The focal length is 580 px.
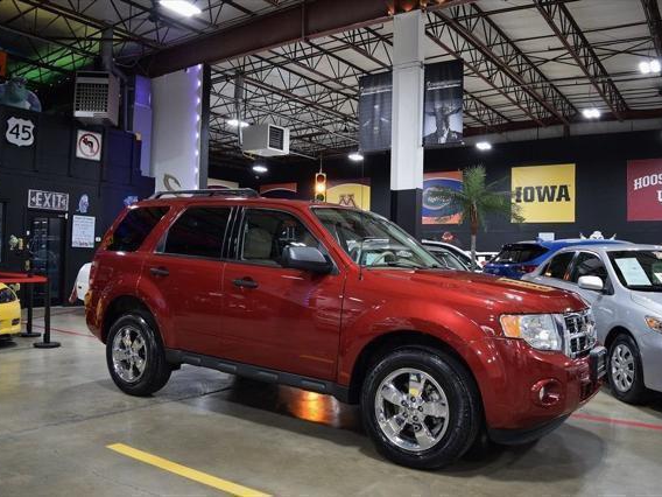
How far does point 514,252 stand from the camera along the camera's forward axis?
32.2 ft

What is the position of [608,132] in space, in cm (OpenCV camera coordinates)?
(1047, -437, 2204)

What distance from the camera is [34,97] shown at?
13657 millimetres

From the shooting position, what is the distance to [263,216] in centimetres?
447

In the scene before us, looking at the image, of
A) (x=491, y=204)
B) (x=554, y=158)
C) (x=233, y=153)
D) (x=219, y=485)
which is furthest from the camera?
(x=233, y=153)

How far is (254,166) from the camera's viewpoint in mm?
30869

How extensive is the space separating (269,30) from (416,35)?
12.6 ft

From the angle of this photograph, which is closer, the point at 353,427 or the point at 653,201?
the point at 353,427

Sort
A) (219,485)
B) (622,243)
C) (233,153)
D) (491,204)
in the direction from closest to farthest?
(219,485) < (622,243) < (491,204) < (233,153)

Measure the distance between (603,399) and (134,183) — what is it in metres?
12.7

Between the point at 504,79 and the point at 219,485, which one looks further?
the point at 504,79

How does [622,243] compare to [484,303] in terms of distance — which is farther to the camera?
[622,243]

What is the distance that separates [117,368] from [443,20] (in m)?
11.8

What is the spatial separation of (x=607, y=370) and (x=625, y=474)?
2.34 metres

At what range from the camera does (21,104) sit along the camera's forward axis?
13064 mm

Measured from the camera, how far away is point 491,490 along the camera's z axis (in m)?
3.31

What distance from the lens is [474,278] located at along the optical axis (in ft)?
12.8

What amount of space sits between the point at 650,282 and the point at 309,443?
156 inches

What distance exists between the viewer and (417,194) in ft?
36.1

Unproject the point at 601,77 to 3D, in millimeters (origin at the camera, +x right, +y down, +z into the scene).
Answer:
(8047, -5074, 17372)

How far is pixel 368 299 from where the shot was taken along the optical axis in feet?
12.2

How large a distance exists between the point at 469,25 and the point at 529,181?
10081mm

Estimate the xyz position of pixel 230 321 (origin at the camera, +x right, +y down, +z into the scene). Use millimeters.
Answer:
(-759, 548, 4336)
